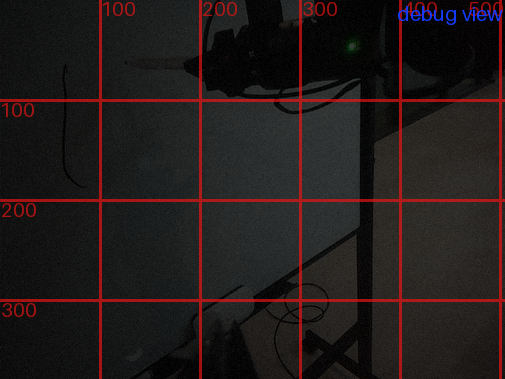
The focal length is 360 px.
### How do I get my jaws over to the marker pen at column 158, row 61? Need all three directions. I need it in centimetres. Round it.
11 cm to the left, 1 cm up, 39 cm forward

